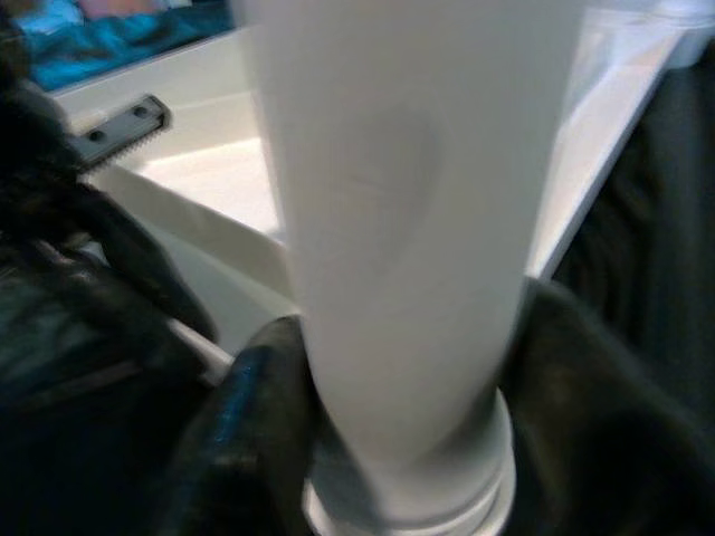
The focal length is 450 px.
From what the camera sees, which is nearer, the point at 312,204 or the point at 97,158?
the point at 312,204

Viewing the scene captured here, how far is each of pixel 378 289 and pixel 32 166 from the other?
5.33 inches

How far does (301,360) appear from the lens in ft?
0.231

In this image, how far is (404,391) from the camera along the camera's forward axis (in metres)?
0.068

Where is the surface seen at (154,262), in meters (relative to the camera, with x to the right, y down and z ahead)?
(-0.072, 0.000, 0.160)

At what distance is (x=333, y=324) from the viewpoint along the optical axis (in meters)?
0.066

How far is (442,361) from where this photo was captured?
6.6 cm

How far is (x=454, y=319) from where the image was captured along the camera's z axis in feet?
0.206

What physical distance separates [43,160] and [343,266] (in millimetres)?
130

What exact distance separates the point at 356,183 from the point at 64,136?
0.138 metres

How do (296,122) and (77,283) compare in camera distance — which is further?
(77,283)

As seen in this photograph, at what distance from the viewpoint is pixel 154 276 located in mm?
158

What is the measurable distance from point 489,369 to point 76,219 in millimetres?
145

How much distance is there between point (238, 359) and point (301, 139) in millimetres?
34

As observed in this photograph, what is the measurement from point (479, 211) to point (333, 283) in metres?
0.022

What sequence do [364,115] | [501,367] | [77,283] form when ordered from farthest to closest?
[77,283], [501,367], [364,115]

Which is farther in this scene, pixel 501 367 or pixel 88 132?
pixel 88 132

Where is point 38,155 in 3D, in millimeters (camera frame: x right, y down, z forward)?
(-101, -33, 141)

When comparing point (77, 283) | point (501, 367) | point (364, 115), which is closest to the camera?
point (364, 115)

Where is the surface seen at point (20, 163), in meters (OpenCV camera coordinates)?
(-0.105, -0.030, 0.139)

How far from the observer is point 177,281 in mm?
163

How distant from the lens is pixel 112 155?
15.1cm

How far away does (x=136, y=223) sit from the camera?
0.532 feet
